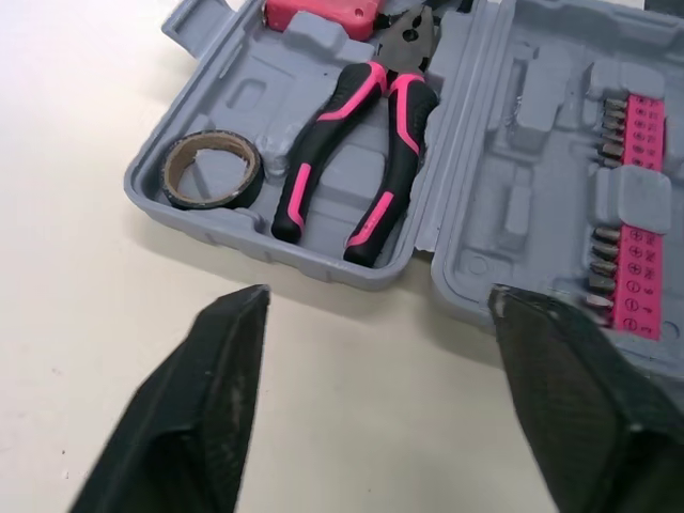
- more distant: the pliers or the tape roll: the pliers
- the tape roll real width: 41 millimetres
- camera-to-pink bit strip seen at (378, 75) distance: 195 millimetres
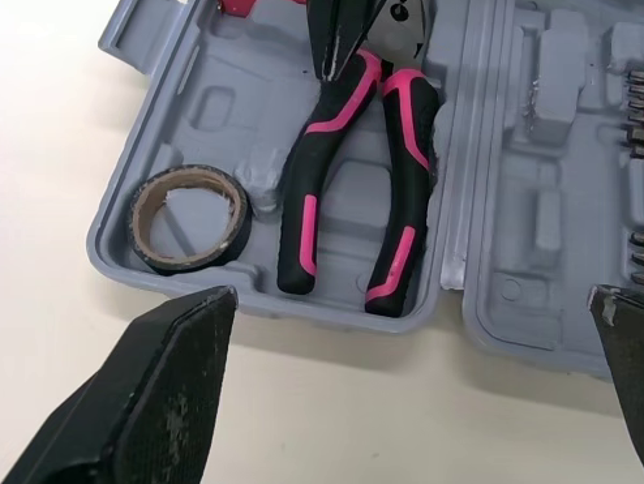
- camera-to-pink bit strip seen at (385, 290) distance: 166 millimetres
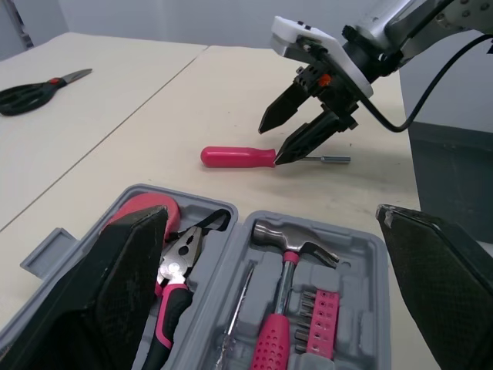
- camera-to-pink plastic bit strip seen at (324, 319) distance: 203 millimetres
